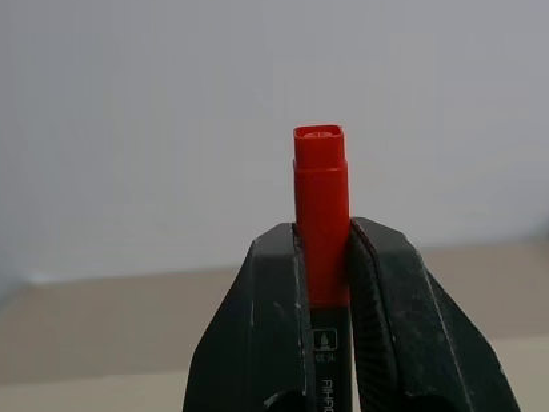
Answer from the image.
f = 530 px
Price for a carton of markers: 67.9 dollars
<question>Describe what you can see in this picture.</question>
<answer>Two dark gripper fingers are holding an upright marker-like object with a red top and a black lower part with pale printing on it. Behind it are a plain, pale grey area and a beige surface, both out of focus.</answer>
<question>depth from camera for the spot at [397, 274]
Give it in millimeters. Digits only.</question>
<answer>76</answer>
<question>How far off is the red cap seen at [321, 180] from the spot at [320, 262] in millimeters? Digits only.</question>
<answer>15</answer>
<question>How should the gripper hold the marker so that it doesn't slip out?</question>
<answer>Firmly, with even pressure on both sides.</answer>
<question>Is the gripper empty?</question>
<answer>No, it's holding something.</answer>
<question>What is the depth value of the spot at [337, 250] in millimeters? Digits only.</question>
<answer>95</answer>
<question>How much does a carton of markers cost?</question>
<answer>A carton of markers costs 67.9 dollars.</answer>
